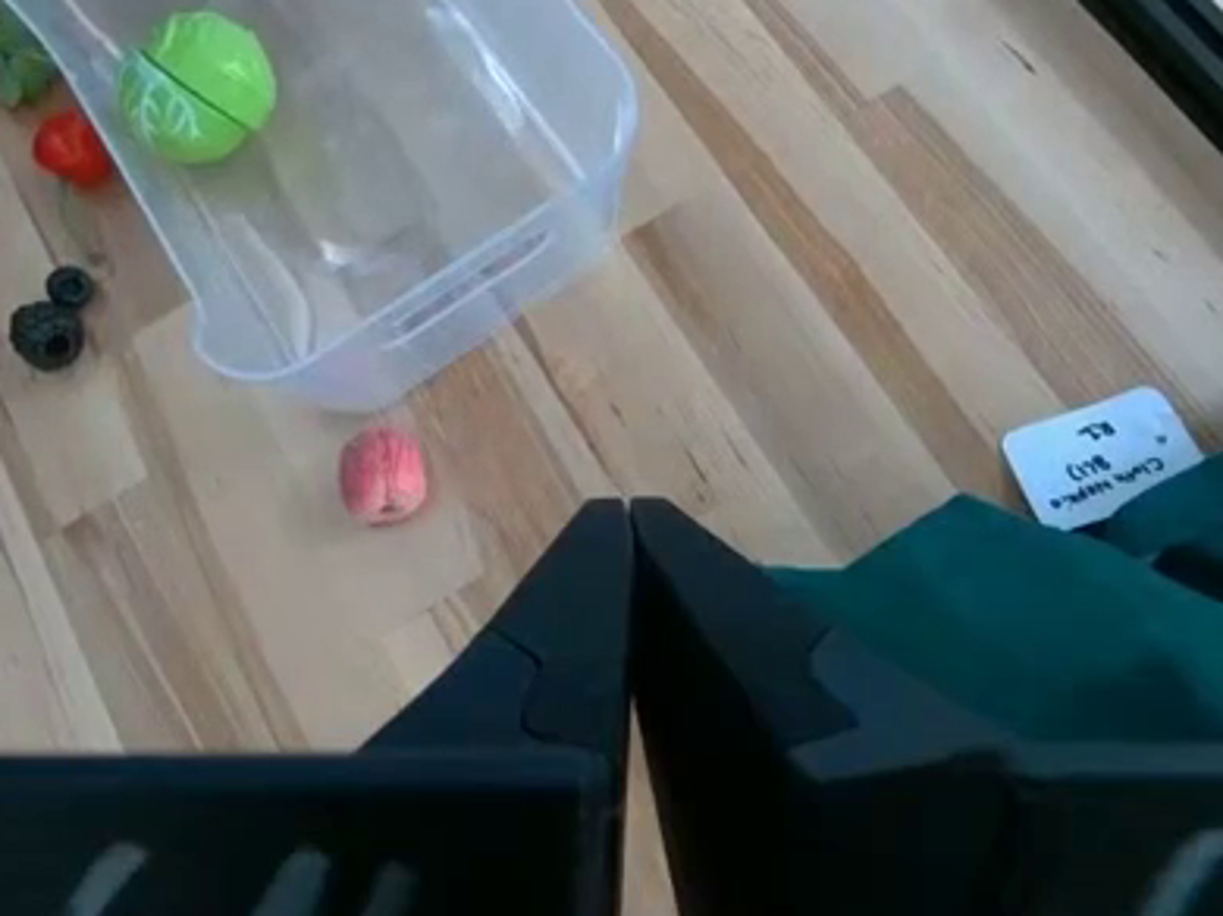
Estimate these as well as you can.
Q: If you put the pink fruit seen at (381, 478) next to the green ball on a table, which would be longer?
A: The green ball
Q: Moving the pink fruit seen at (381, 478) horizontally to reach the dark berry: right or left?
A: Left
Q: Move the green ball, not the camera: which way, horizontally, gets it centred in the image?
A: Right
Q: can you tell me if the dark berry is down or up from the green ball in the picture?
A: Down
